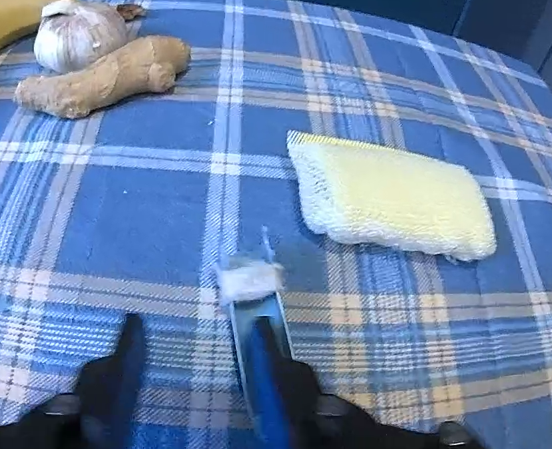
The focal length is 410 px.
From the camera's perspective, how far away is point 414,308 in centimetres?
15.5

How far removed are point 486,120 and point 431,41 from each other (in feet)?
0.322

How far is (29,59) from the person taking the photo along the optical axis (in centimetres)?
20.5

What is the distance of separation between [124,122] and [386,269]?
137mm

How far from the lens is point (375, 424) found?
0.253 ft

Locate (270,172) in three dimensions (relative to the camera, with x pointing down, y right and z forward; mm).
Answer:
(-23, -2, 181)

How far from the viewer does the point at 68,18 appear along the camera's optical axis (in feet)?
0.596

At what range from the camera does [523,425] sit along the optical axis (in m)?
0.133

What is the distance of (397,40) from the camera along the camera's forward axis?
0.286 meters

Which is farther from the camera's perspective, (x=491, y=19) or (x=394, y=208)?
(x=491, y=19)

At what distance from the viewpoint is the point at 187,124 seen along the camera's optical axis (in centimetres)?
19.0

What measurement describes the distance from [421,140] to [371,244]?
82mm

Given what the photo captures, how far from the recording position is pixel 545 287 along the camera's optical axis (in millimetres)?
175

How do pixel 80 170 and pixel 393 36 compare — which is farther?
pixel 393 36

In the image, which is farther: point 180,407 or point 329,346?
point 329,346

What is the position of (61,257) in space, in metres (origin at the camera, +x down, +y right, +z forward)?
(0.013, -0.079, 0.138)

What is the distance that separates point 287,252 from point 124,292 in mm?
63
